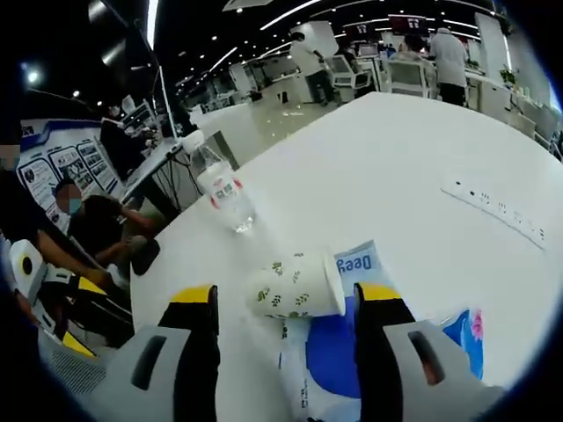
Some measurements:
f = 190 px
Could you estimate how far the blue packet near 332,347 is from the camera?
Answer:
Approximately 13.5 centimeters
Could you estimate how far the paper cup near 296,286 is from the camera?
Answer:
Approximately 13.7 centimeters
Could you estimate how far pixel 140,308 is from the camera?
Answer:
Approximately 24.8 centimeters
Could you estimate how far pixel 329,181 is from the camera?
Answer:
Approximately 33.1 centimeters
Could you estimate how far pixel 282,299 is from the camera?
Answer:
Approximately 14.0 centimeters
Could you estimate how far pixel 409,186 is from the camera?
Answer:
Approximately 25.4 centimeters
